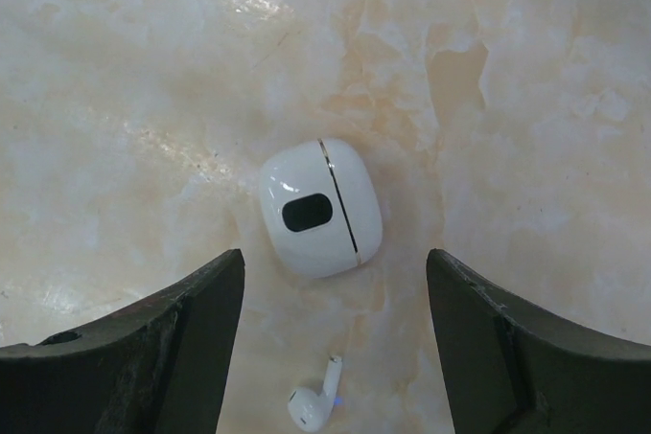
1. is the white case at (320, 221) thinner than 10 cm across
Yes.
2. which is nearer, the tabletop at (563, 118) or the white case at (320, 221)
The white case.
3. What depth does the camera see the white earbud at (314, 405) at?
17.0 cm.
